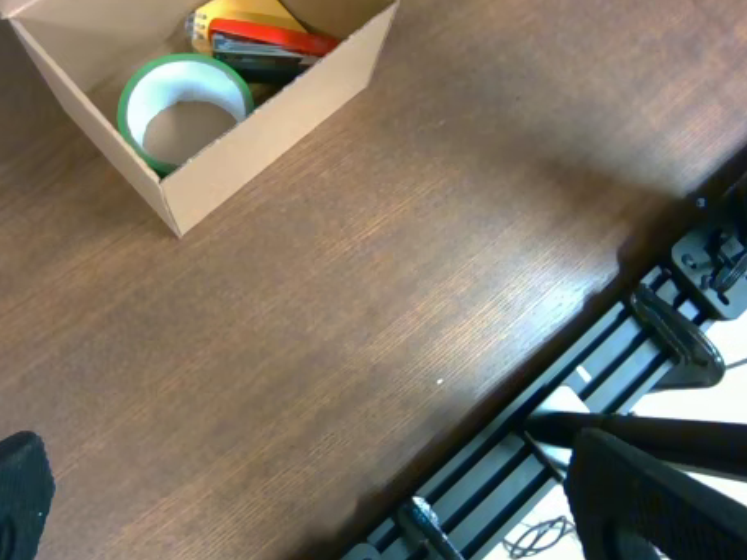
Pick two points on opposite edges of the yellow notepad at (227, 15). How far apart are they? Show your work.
Real size ≈ 7.4 cm
Opposite edges: (189, 24), (280, 3)
Apparent size = sqrt((280 - 189)^2 + (24 - 3)^2) = 93 px
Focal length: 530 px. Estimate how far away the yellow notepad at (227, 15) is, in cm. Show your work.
Distance = focal length * real size / apparent size = 530 * 7.4 / 93 = 42.2 cm
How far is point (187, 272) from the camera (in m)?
0.377
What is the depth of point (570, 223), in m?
0.422
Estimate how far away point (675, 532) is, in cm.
6.9
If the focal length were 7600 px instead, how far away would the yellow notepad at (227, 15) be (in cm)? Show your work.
Distance = focal length * real size / apparent size = 7600 * 7.4 / 93 = 604.7 cm
